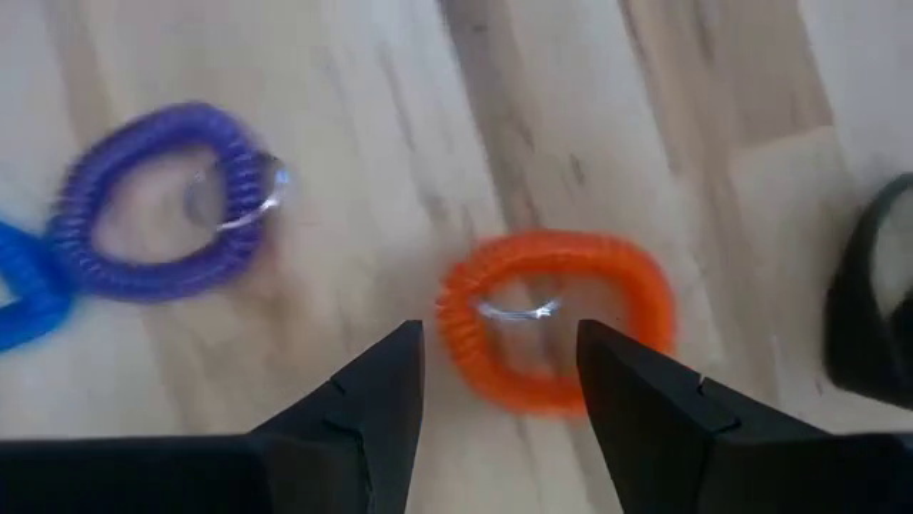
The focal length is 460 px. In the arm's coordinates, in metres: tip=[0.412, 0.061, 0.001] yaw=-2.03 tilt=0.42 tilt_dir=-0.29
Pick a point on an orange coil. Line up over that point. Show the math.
Orange coil: pixel (552, 252)
Spot straight below the gripper: (509, 333)
Offset right in the image: about 0.010 m
Offset up in the image: about 0.020 m
Image right, in the arm's axes = (cos(yaw), sin(yaw)) = (cos(-2.03), sin(-2.03)) = (-0.443, -0.896)
Image up, in the arm's axes = (-sin(yaw), cos(yaw)) = (0.896, -0.443)
Move = offset right * image right + offset up * image up = 0.010 * (-0.443, -0.896) + 0.020 * (0.896, -0.443) = (0.013, -0.018) m
New position = tip + move = (0.412, 0.061) + (0.013, -0.018) = (0.425, 0.043) m
Distance to move = sqrt(0.013^2 + (-0.018)^2) = 0.022 m
Lined up before moving (within 0.02 m)? 0.022 >= 0.02, so no
